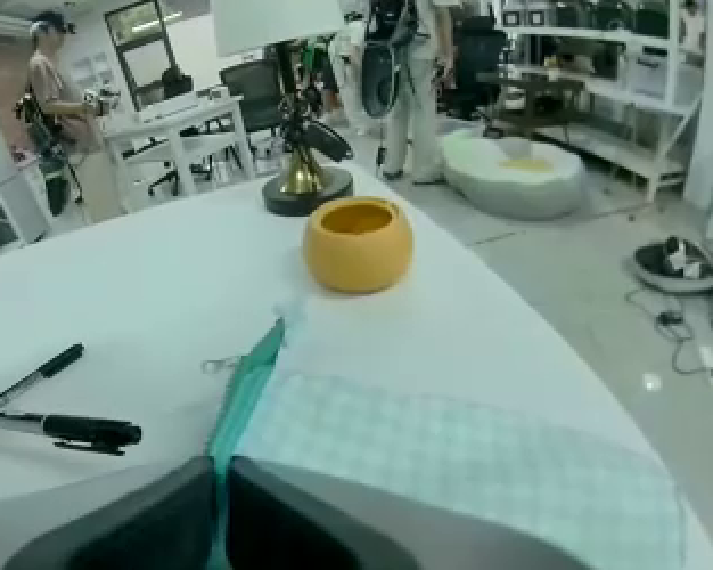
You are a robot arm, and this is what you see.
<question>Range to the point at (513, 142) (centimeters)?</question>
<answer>Looks like 245.7 cm.</answer>
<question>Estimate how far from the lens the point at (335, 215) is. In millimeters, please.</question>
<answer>Maybe 331 mm.</answer>
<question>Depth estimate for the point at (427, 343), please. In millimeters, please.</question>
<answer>About 261 mm.</answer>
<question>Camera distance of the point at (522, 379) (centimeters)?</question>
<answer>Looks like 23.3 cm.</answer>
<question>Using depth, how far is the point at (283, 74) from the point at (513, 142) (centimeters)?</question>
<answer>About 251.2 cm, straight-line.</answer>
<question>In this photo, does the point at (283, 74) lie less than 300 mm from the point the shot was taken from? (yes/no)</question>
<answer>no</answer>
